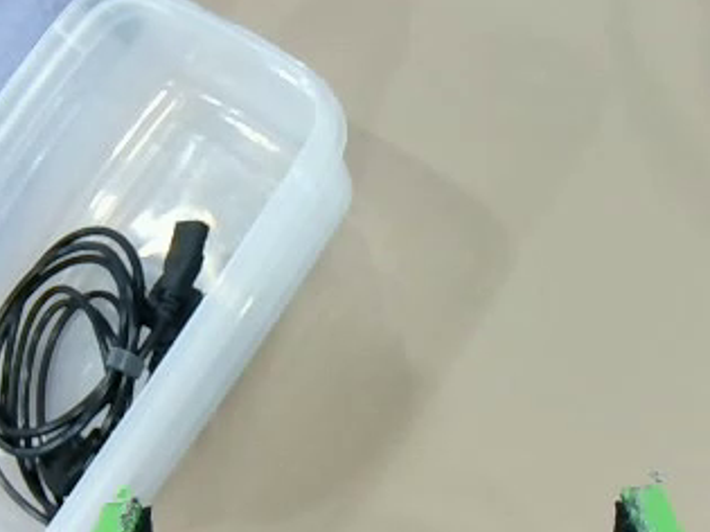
From the viewpoint of this photo, the point at (147,86) is 544 mm away.
From the viewpoint of this photo, the point at (237,506) is 484 mm away.
From the viewpoint of this photo, the point at (127,41) is 502 mm away.
From the viewpoint of this photo, the point at (584,19) is 507 mm away.
From the viewpoint of this photo, the point at (107,309) is 524 mm away.
From the viewpoint of this photo, the point at (176,260) is 468 mm away.
By my estimate, the point at (424,388) is 472 mm from the camera.
The point at (237,506) lies at a distance from the point at (127,41) of about 302 mm.
